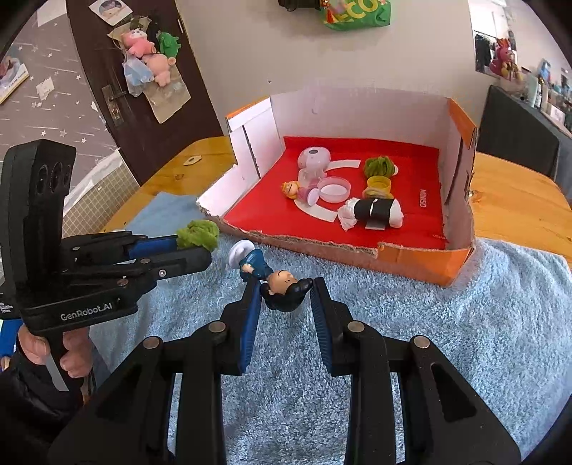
what depth is the spot at (295, 207) at
A. 12.6 cm B. 26.4 cm C. 55.3 cm D. 6.0 cm
Answer: B.
what depth is the spot at (202, 310) at
A. 19.8 cm B. 39.0 cm
Answer: A.
what depth is the figurine @ (282, 290) at
A. 22.3 cm B. 11.1 cm C. 45.1 cm
Answer: B.
what depth is the spot at (216, 333) at
A. 22.5 cm B. 15.5 cm C. 10.6 cm D. 7.3 cm
Answer: D.
what depth is the spot at (333, 264) at
A. 11.9 cm B. 7.1 cm C. 19.8 cm D. 4.3 cm
Answer: C.
